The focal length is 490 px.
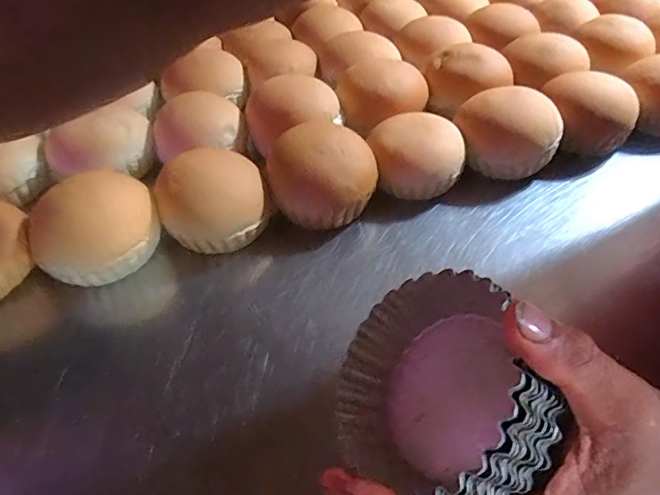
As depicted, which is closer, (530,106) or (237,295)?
(237,295)

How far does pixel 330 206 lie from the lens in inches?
15.37

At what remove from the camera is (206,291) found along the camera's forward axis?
372mm

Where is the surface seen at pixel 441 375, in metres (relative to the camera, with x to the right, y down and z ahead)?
(0.055, 0.063, 0.242)

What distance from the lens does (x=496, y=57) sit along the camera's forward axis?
493 mm

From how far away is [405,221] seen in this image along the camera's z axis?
0.416 meters

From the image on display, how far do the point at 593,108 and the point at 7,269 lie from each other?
1.688ft

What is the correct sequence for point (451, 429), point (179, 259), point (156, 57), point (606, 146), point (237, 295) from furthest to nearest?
point (606, 146), point (179, 259), point (237, 295), point (156, 57), point (451, 429)

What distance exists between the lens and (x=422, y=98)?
47.9 cm

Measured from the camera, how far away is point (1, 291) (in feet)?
1.174

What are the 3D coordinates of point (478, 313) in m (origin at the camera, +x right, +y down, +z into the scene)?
(0.073, 0.032, 0.242)

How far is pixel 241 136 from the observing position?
0.470 meters

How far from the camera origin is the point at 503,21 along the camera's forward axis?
61.1 centimetres

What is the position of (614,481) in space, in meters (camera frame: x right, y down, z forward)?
(0.108, 0.089, 0.186)

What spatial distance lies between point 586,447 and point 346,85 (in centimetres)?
39.8

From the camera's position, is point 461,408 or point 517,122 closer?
point 461,408

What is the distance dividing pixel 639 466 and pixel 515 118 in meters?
0.314

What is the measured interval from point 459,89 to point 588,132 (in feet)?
0.421

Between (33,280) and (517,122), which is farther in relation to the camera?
(517,122)

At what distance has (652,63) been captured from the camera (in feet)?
1.628

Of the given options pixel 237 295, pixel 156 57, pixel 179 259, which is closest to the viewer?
pixel 156 57

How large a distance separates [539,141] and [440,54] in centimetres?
15.2

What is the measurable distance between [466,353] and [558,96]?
1.134 feet
